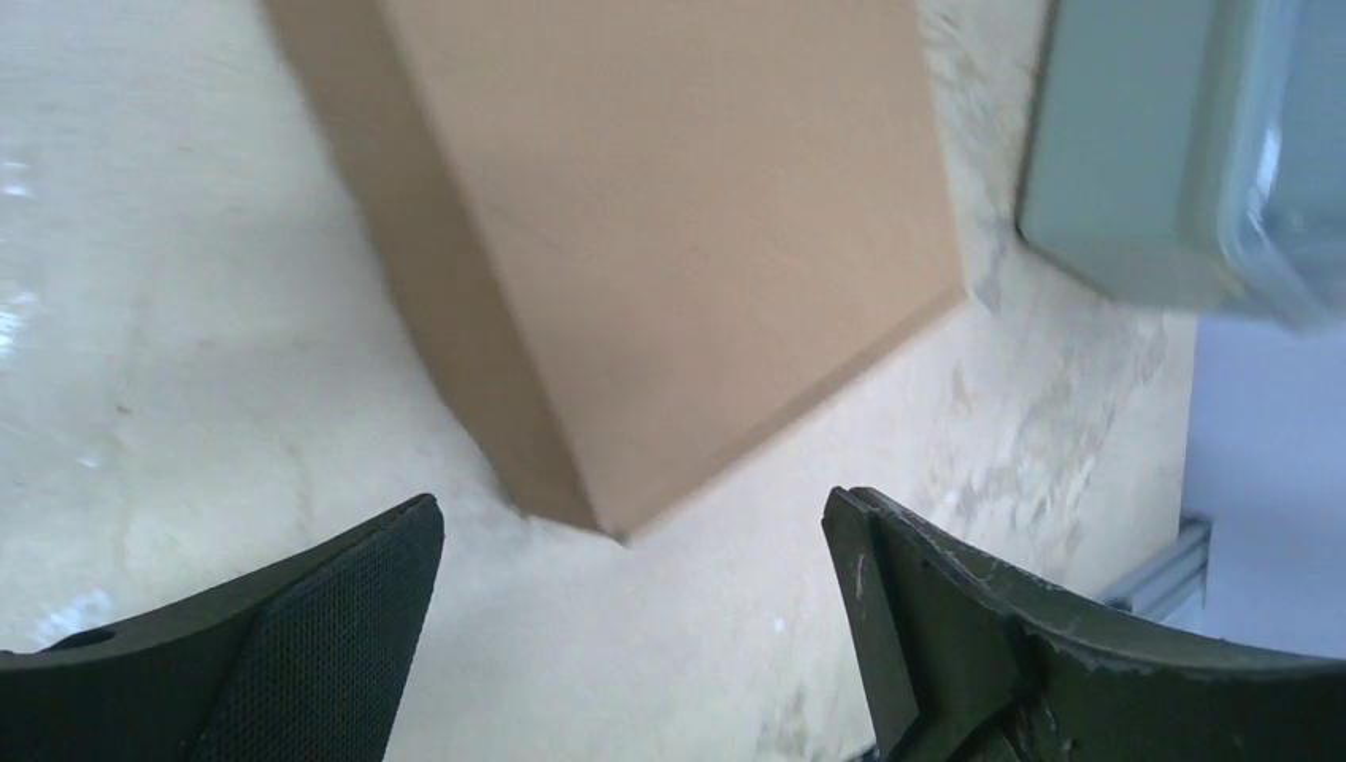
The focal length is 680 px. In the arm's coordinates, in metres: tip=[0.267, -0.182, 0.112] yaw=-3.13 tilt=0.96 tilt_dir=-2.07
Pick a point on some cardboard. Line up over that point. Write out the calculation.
Cardboard: pixel (642, 170)
Where the gripper would land: (567, 473)
Offset right in the picture ≈ 0.017 m
Offset up in the picture ≈ 0.080 m
Picture right, in the arm's axes = (cos(yaw), sin(yaw)) = (cos(-3.13), sin(-3.13)) = (-1.000, -0.012)
Picture up, in the arm's axes = (-sin(yaw), cos(yaw)) = (0.012, -1.000)
Move = offset right · picture right + offset up · picture up = 0.017 · (-1.000, -0.012) + 0.080 · (0.012, -1.000) = (-0.016, -0.080) m
New position = tip + move = (0.267, -0.182) + (-0.016, -0.080) = (0.251, -0.262) m
Length of the move = √((-0.016)² + (-0.080)²) = 0.082 m
Lined up already (within 0.02 m)? 0.082 ≥ 0.02, so no
